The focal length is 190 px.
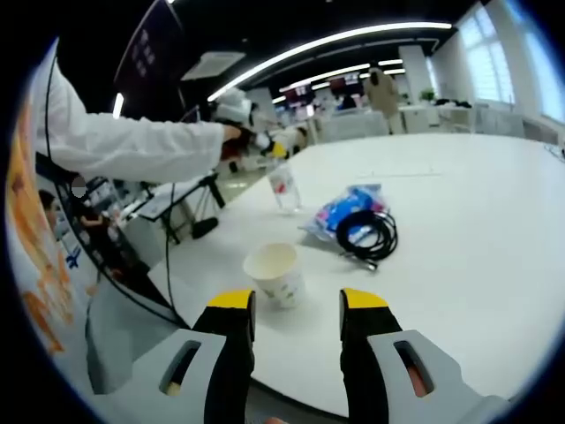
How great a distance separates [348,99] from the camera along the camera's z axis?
241.8cm

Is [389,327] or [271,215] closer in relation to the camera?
[389,327]

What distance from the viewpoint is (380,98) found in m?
2.140

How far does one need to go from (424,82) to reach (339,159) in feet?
18.559

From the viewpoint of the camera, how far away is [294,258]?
0.235 m

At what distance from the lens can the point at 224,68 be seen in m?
2.778

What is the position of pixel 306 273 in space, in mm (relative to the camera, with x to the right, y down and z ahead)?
(22, 111, 294)

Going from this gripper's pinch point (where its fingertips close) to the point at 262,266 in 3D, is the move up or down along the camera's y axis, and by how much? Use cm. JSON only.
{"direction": "down", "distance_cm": 2.7}

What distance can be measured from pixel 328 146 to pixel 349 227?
0.862 meters

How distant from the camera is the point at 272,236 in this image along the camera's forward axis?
0.420 meters

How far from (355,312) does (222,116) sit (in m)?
0.363

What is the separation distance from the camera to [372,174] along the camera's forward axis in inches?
21.65

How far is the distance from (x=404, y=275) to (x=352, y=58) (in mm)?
5967

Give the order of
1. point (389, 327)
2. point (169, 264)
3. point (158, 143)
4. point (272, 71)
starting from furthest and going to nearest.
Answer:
point (272, 71), point (169, 264), point (158, 143), point (389, 327)

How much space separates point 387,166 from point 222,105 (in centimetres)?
53.3

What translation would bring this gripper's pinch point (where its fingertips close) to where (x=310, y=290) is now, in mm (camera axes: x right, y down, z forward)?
(14, 71, 134)

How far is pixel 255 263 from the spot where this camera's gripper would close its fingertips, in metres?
0.130

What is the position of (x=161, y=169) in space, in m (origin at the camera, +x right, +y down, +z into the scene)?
(-0.215, -0.060, 0.248)

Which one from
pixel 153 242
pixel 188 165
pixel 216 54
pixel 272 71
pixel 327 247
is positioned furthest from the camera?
pixel 272 71

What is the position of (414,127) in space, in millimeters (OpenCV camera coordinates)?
(1981, -1280, 2397)

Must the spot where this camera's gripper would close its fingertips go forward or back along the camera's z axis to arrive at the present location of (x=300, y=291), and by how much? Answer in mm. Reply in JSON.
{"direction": "forward", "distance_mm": 103}

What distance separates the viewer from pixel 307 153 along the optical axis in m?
1.052

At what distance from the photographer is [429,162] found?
499 millimetres

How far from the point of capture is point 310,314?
8.76 inches

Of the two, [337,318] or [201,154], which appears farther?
[201,154]

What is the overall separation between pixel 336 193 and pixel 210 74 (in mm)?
3895

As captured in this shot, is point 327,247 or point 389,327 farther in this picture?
point 327,247
